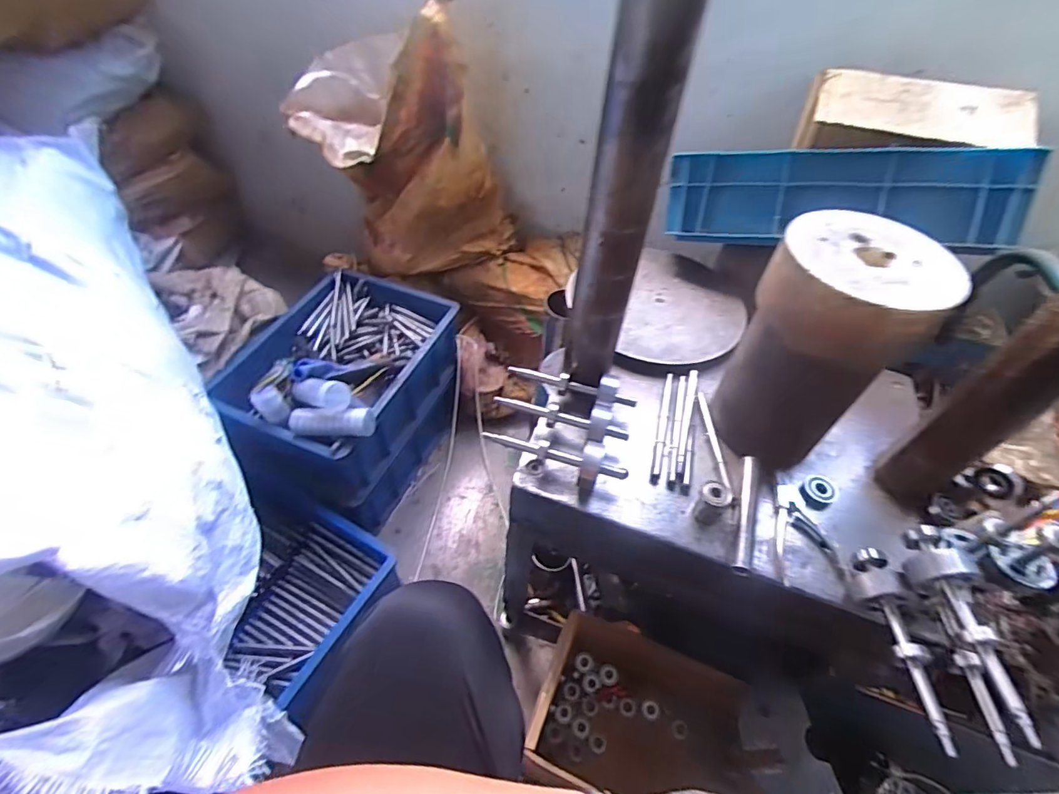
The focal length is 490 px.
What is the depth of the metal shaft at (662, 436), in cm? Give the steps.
Opposite edges: (670, 374), (653, 485)
Physical size: about 13.8 cm
Apparent size = sqrt((670 - 653)^2 + (485 - 374)^2) = 112 px
Depth = focal length * physical size / apparent size = 490 * 13.8 / 112 = 60.4 cm
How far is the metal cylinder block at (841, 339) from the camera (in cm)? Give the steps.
Opposite edges: (719, 438), (924, 234)
Physical size: about 30.5 cm
Apparent size = sqrt((924 - 719)^2 + (438 - 234)^2) = 289 px
Depth = focal length * physical size / apparent size = 490 * 30.5 / 289 = 51.7 cm
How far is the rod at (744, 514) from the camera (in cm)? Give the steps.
Opposite edges: (752, 457), (741, 573)
Physical size: about 12.6 cm
Apparent size = sqrt((752 - 741)^2 + (573 - 457)^2) = 117 px
Depth = focal length * physical size / apparent size = 490 * 12.6 / 117 = 52.8 cm
